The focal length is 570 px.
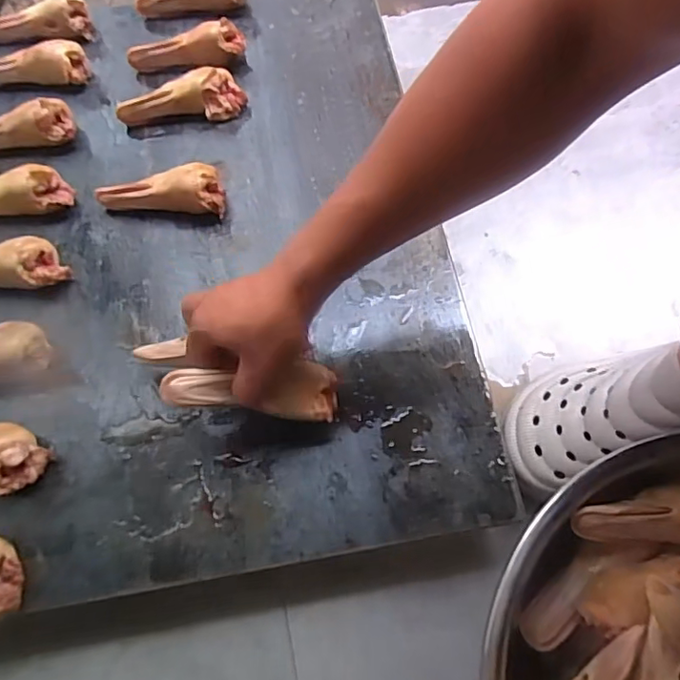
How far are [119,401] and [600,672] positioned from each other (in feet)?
1.349

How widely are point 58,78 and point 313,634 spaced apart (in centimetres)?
64.6

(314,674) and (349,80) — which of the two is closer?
(314,674)

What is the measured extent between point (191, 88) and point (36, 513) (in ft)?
1.443

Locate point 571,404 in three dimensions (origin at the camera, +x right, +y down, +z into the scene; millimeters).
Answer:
(196, 54, 475)

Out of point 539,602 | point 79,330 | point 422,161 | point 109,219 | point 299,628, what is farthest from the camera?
point 109,219

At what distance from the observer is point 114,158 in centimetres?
62.3

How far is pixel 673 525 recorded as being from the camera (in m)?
0.394

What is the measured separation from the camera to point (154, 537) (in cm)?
45.1

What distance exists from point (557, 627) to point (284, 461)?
0.233 meters

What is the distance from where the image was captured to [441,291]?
0.520m

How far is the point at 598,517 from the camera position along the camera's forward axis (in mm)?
393

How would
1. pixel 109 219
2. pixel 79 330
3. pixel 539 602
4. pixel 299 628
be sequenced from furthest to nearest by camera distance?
pixel 109 219, pixel 79 330, pixel 299 628, pixel 539 602

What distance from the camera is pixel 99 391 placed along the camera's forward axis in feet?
1.684

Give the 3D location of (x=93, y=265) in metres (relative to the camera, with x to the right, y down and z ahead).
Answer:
(-0.238, -0.073, 0.559)

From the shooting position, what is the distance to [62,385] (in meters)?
0.523

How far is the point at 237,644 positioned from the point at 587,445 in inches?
12.68

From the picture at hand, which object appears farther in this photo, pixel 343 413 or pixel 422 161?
pixel 343 413

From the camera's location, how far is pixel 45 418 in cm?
51.1

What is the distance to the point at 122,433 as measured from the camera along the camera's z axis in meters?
0.491

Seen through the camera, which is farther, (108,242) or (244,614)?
(108,242)

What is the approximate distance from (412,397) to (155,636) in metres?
0.286

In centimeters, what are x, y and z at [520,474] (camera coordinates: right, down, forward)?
(14.9, 11.0, 46.8)
